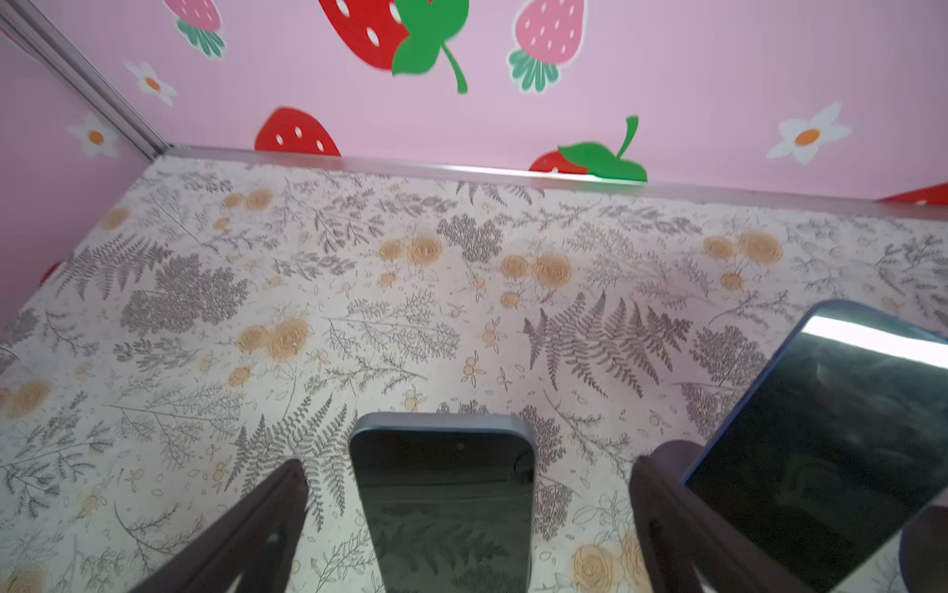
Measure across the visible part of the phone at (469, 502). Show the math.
Real size ≈ 7.0 cm
Opposite edges: (361, 502), (533, 502)
Size in pixels = 533 − 361 = 172 px
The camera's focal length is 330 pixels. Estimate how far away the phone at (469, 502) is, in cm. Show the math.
Depth = focal length × real size ÷ size in pixels = 330 × 7.0 ÷ 172 = 13.4 cm
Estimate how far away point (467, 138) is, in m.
0.437
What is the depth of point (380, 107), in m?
0.432
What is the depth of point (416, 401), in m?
0.308
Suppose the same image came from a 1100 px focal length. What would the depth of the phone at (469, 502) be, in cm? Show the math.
Depth = focal length × real size ÷ size in pixels = 1100 × 7.0 ÷ 172 = 44.8 cm
